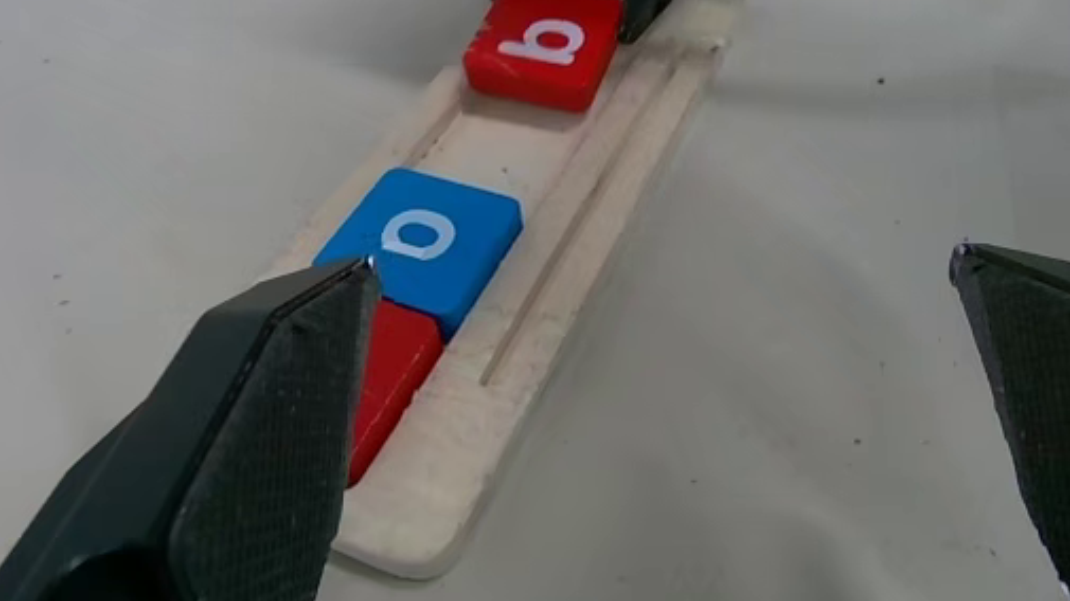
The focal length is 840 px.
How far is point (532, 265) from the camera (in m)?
0.163
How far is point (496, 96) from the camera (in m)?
0.203
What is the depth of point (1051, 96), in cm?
20.6
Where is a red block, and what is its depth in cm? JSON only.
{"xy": [543, 47], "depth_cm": 19.9}
